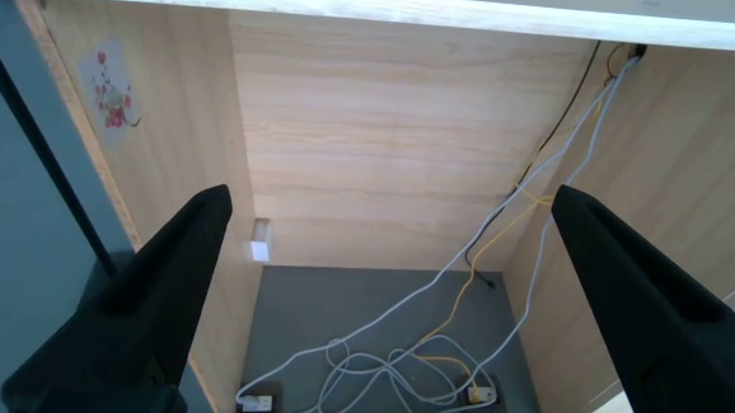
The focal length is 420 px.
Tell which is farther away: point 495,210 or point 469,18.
Point 495,210
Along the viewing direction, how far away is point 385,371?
106 cm
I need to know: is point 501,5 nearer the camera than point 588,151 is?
Yes
